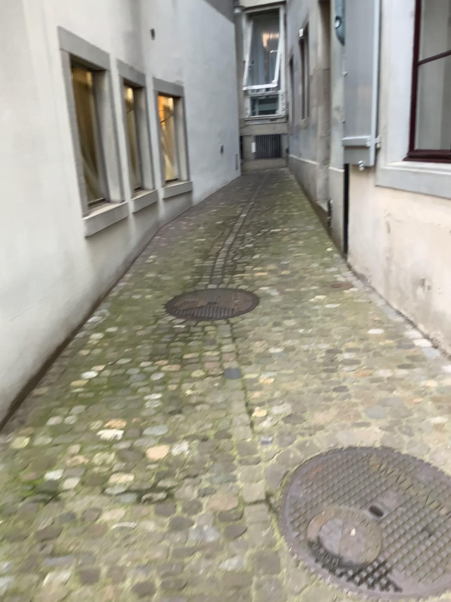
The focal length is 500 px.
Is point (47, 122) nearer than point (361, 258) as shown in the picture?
Yes

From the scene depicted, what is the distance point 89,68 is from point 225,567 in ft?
12.3

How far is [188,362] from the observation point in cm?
306

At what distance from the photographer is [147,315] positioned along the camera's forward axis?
12.4 ft

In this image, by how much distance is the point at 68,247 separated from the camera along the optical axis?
11.2 feet

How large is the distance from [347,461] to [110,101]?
147 inches

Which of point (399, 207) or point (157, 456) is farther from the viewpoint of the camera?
point (399, 207)

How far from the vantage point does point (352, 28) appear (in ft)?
13.4

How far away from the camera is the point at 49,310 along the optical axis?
3.10 meters

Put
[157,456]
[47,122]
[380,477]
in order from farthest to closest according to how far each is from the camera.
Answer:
[47,122]
[157,456]
[380,477]

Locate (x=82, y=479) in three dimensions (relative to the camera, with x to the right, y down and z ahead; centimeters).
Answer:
(-62, 80, 216)

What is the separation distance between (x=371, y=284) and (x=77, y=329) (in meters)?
2.29

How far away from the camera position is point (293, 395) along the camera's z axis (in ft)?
8.64

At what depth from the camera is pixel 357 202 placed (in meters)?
4.20

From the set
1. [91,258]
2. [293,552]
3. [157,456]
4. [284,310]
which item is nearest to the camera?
[293,552]

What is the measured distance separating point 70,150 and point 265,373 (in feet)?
6.65

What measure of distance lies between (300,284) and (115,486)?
2498 millimetres

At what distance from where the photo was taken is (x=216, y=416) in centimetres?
251

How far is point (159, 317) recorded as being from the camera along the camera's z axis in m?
3.73

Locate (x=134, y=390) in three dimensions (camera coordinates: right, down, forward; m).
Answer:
(-0.51, 0.54, 2.81)

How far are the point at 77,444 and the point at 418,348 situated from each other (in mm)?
2004

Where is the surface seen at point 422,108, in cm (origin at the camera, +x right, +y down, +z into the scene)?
(139, -130, 350)

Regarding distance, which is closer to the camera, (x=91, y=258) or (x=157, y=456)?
(x=157, y=456)
